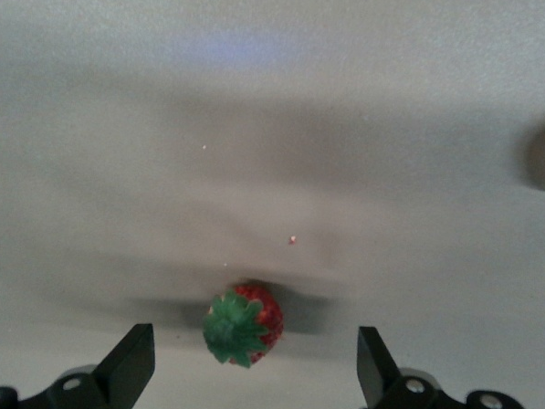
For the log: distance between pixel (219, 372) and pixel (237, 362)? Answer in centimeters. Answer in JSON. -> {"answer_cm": 4.7}
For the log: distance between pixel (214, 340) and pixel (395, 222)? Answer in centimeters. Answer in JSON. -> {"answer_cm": 8.7}
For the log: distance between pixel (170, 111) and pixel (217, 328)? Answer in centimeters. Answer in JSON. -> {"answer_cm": 8.5}
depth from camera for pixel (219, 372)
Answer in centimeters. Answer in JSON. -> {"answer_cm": 17.7}
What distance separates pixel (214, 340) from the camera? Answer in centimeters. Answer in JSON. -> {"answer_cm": 13.9}
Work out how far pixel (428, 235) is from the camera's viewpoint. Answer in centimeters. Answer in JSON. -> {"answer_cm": 14.8}
